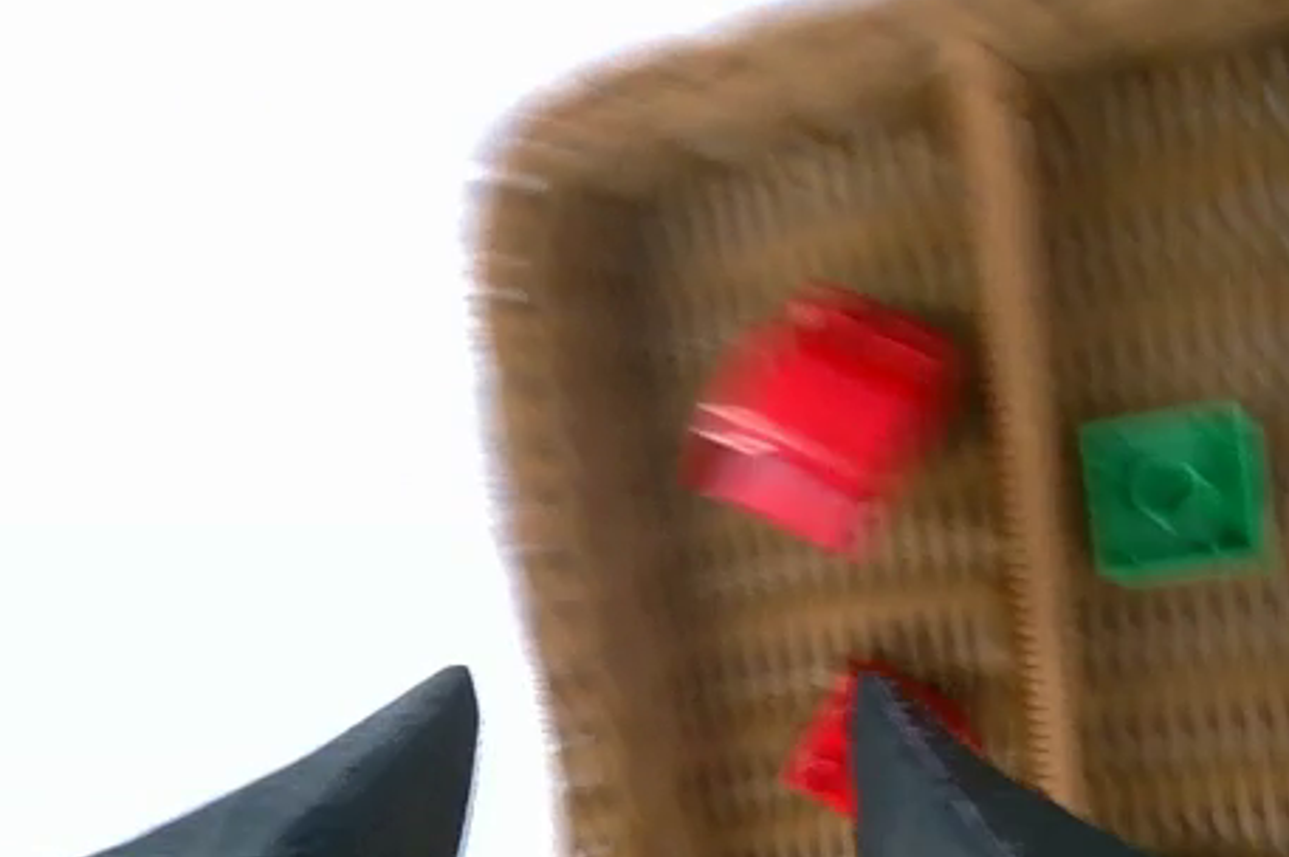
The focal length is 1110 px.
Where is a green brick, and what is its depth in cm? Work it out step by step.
Position in the image: (1174, 477)
Endpoints: (1086, 506), (1267, 480)
Apparent span = √((1267 − 1086)² + (506 − 480)²) = 183 px
True span ≈ 3.7 cm
Depth = focal length × true span / apparent span = 1110 × 3.7 / 183 = 22.4 cm
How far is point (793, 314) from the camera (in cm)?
26.5
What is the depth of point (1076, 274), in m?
0.249
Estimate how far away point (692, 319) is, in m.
0.272
